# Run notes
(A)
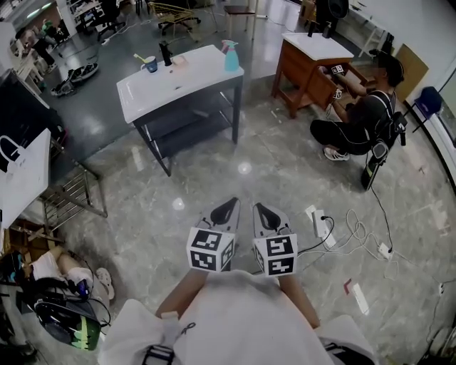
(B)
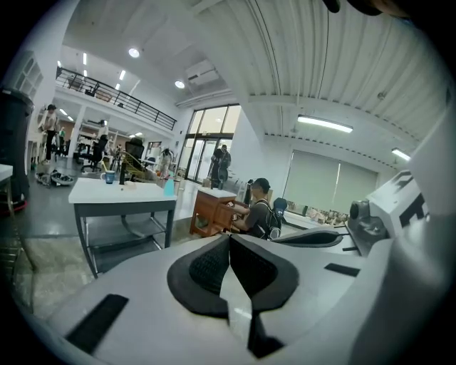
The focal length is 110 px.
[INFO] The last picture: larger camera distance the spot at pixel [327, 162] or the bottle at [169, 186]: the spot at pixel [327, 162]
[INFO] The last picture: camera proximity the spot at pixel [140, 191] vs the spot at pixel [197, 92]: the spot at pixel [140, 191]
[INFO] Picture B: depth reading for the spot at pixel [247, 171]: 3.8 m
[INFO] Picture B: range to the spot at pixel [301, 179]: 3.2 m
